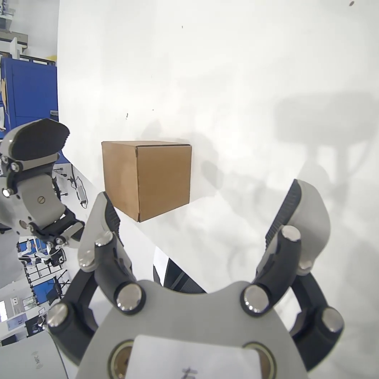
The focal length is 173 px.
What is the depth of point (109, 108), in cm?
34.5
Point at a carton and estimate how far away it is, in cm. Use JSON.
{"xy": [147, 178], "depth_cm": 17.8}
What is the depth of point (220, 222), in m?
0.212
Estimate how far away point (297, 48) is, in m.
0.137
